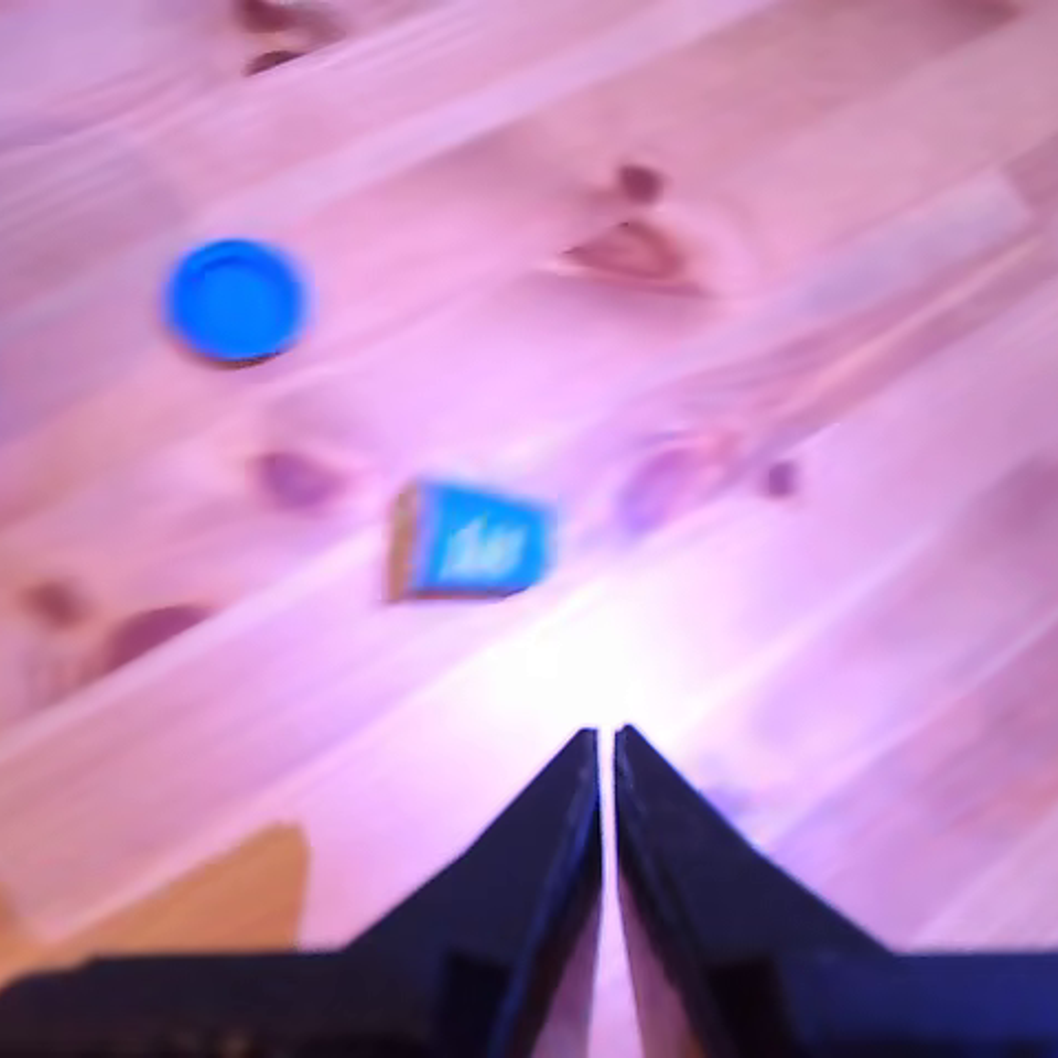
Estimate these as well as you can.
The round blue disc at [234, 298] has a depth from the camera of 286 millimeters.
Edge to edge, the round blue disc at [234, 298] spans 38 millimeters.
